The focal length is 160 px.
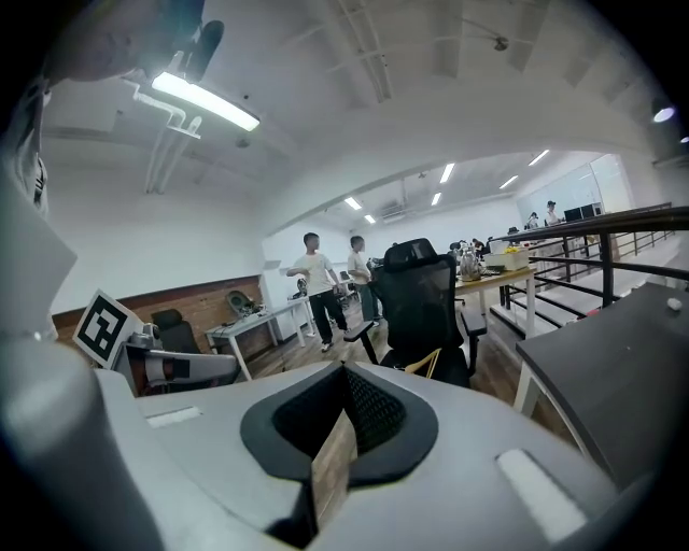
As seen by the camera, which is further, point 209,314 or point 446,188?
point 446,188

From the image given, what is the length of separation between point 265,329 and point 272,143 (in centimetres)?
322.1

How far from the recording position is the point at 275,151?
2193 mm

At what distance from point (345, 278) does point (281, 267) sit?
315.5 cm

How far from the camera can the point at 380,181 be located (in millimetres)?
2024

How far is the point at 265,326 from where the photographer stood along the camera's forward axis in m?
2.843

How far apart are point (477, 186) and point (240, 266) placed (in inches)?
288.85

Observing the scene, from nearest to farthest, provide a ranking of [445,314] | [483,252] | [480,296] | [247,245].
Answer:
[445,314], [480,296], [247,245], [483,252]

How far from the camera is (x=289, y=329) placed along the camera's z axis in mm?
3106

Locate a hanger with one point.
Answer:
(427, 364)

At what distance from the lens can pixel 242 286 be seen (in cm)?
259.9

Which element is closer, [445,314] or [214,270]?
[445,314]

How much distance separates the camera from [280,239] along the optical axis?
11.331 feet

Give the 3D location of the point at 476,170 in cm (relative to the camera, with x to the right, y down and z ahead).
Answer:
(418.7, -345.4, 376.0)

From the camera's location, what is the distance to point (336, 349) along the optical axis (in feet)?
7.511

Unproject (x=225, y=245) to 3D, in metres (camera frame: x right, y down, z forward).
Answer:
(-1.969, -0.547, 2.315)

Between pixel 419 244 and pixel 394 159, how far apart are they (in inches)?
65.40

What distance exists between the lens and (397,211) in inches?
225.44
